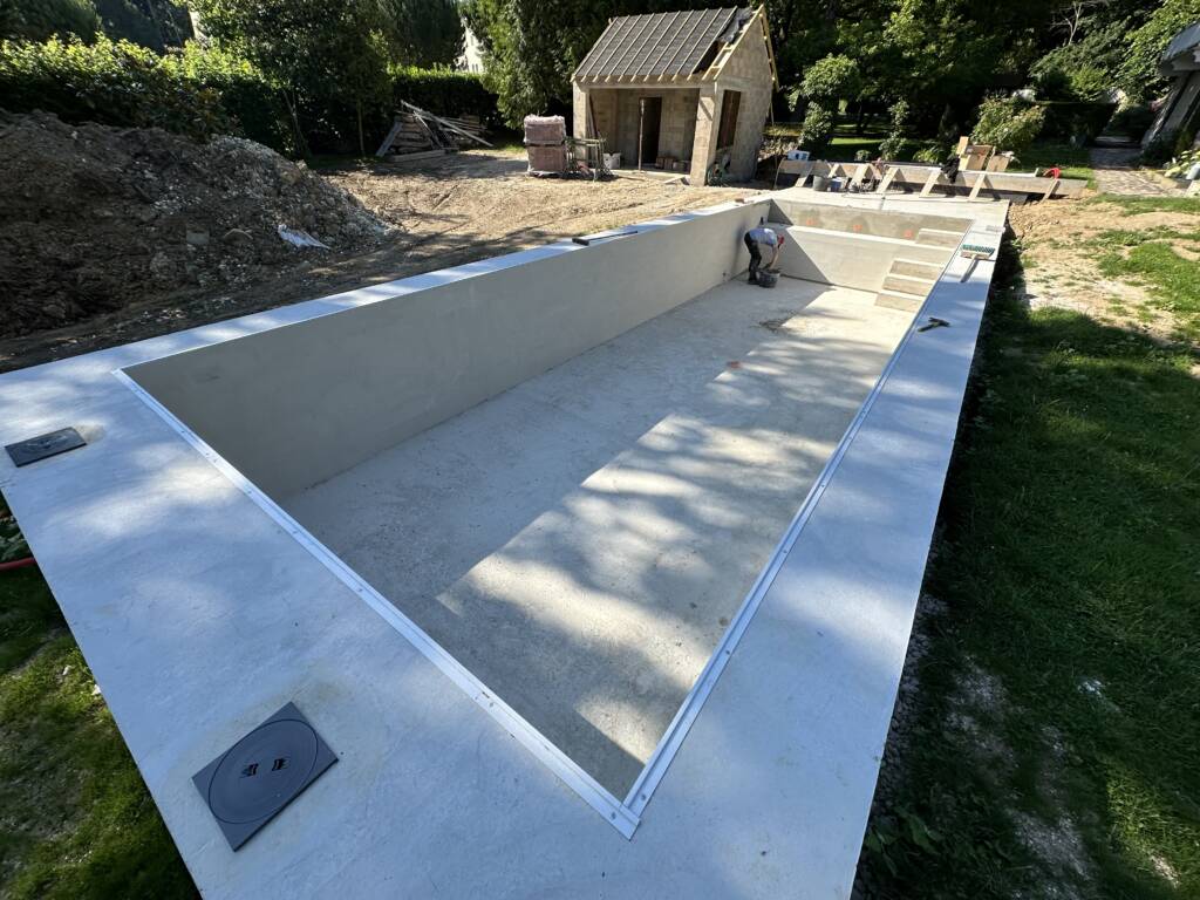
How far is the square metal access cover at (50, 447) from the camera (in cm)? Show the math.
Edge pixels: (9, 457), (82, 436)
Physical size ~ 32.9 cm
Apparent size = sqrt((82 - 9)**2 + (457 - 436)**2) = 76 px
Focal length ~ 510 px
Depth = focal length * physical size / apparent size = 510 * 32.9 / 76 = 220.8 cm
